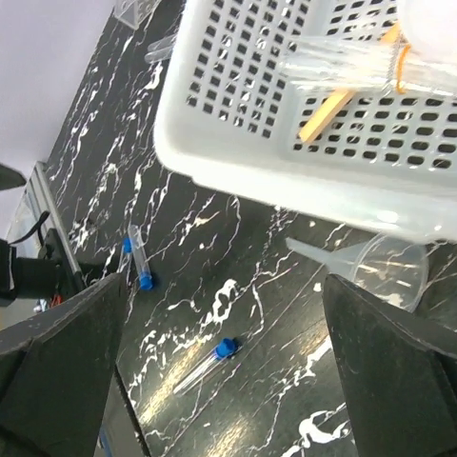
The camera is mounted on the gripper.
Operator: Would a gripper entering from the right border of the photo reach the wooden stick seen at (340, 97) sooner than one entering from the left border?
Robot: yes
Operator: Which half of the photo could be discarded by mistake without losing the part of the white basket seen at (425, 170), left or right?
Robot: left
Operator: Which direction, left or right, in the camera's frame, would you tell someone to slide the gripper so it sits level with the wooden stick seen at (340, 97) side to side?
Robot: right
